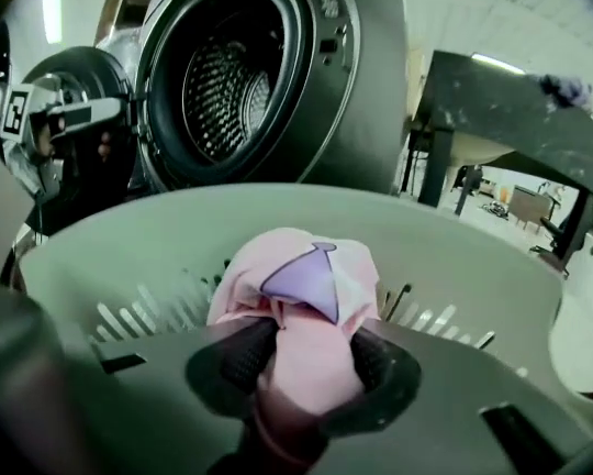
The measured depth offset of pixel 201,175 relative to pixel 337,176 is 96mm.
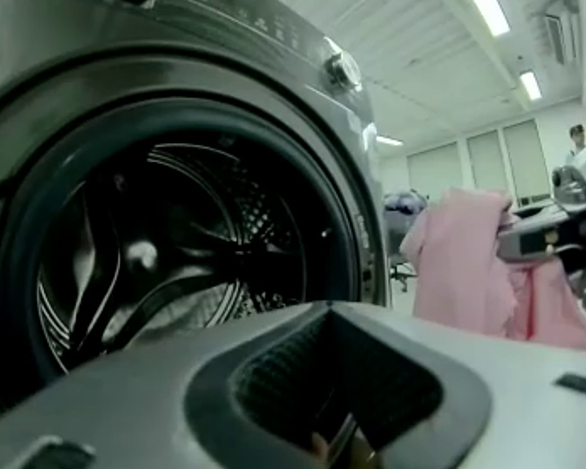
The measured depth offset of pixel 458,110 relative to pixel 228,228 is 3050mm.
